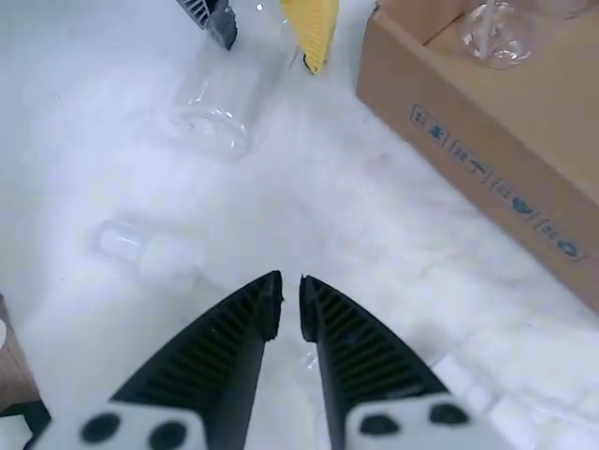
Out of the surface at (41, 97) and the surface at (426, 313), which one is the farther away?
The surface at (41, 97).
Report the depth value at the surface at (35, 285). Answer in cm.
18.2 centimetres.
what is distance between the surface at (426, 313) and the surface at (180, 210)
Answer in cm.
11.4 centimetres.
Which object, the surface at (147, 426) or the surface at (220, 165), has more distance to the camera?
The surface at (220, 165).
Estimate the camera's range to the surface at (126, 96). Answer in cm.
20.6 centimetres.
